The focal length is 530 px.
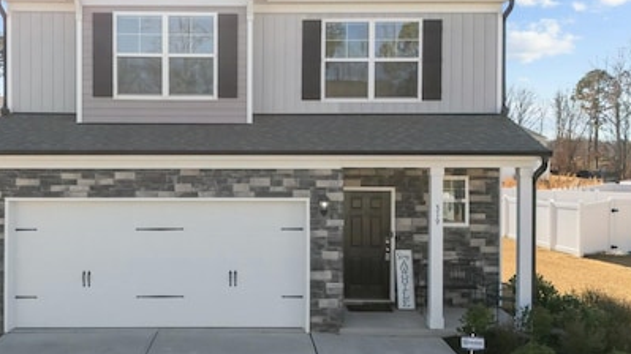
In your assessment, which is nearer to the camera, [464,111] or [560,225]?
[464,111]

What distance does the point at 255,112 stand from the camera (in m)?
9.82

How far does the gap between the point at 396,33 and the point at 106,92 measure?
5.41 meters

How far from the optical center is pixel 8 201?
26.6 feet

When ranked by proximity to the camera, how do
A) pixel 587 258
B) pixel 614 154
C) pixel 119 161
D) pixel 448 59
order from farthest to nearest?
pixel 614 154
pixel 587 258
pixel 448 59
pixel 119 161

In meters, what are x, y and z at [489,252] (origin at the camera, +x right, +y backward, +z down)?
(3.18, -10.51, 1.39)

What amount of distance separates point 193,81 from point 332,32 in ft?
9.05

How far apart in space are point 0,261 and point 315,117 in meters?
5.88

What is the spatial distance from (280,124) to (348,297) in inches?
141

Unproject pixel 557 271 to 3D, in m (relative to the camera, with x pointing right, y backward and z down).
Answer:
(5.97, -14.37, 2.34)

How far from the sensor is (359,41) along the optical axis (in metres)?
10.1

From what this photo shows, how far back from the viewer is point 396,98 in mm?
10250

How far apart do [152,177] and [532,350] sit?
6005 millimetres

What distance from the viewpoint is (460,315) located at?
390 inches

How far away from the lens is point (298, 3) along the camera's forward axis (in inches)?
387

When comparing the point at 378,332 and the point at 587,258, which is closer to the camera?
the point at 378,332

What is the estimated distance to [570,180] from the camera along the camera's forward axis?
3329 centimetres

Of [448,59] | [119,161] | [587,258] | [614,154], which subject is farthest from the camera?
[614,154]

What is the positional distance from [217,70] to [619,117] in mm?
43351

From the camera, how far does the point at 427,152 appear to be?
8786 mm

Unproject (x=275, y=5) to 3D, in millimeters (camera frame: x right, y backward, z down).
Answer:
(-744, -9795, -3177)

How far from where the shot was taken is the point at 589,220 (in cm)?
1663

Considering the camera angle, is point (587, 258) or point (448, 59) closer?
point (448, 59)
